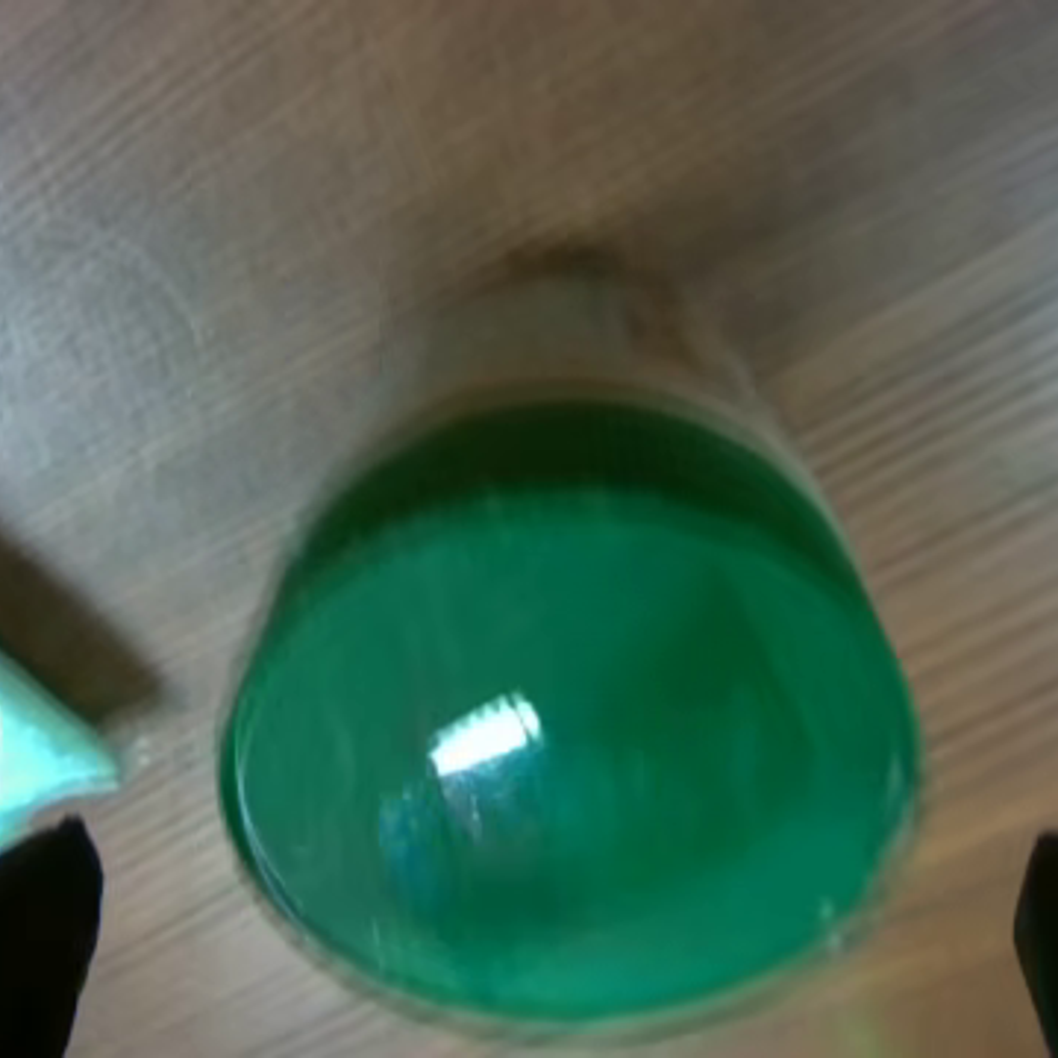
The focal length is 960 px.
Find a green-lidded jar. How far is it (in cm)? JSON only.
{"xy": [571, 745], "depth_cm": 8.6}
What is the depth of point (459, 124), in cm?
13.8
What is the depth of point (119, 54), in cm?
13.4
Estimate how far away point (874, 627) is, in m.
0.083
